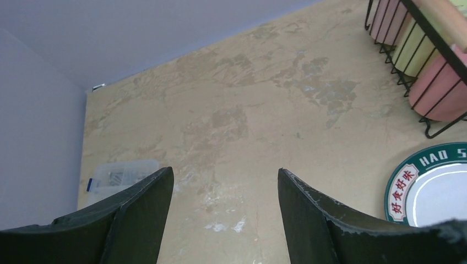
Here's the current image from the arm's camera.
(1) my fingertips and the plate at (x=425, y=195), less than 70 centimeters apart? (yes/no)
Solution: Yes.
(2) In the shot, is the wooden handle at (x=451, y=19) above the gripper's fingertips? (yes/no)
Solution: Yes.
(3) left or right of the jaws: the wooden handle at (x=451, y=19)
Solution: right
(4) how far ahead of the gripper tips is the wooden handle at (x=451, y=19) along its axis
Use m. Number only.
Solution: 0.176
